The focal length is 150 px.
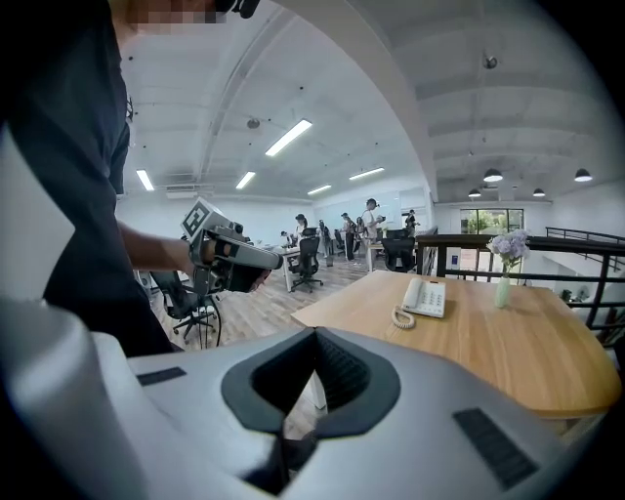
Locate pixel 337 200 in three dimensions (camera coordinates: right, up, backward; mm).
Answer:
(902, 2209, -5789)

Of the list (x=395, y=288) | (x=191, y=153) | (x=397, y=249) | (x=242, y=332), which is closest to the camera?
(x=395, y=288)

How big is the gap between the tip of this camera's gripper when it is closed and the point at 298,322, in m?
0.52

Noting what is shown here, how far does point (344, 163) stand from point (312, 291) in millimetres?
4591

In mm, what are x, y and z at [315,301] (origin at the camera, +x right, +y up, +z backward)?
(9, -752, -2316)

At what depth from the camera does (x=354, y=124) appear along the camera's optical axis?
2828mm

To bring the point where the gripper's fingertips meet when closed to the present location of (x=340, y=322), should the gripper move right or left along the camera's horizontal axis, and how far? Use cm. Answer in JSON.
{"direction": "right", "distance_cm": 10.0}

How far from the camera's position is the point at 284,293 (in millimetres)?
2770

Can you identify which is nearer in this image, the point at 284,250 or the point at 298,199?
the point at 284,250

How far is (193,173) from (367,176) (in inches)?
235.77

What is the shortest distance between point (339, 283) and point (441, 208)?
5696 millimetres

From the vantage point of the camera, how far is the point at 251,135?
9.264 feet

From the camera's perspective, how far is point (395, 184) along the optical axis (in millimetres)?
4570

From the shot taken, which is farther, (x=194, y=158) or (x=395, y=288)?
(x=194, y=158)

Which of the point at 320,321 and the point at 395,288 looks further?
the point at 395,288

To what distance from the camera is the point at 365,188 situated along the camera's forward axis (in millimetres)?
5166

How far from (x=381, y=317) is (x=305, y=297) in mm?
2110

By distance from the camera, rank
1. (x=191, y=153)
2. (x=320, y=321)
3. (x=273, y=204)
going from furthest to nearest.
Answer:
(x=273, y=204) > (x=191, y=153) > (x=320, y=321)

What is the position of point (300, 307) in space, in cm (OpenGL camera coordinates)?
(-22.9, -80.1, -217.4)

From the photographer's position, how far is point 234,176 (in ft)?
14.67

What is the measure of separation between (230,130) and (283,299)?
3.85 metres

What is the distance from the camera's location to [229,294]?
2889mm

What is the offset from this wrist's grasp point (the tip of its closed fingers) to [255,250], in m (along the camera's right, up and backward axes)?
(-0.078, 0.059, -0.093)

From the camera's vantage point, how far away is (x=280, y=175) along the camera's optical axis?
5.08 metres

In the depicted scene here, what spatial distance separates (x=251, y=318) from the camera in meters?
1.91

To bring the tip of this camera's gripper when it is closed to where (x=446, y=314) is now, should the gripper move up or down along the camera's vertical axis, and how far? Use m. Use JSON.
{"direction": "down", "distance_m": 0.175}

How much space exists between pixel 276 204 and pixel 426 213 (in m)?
5.52
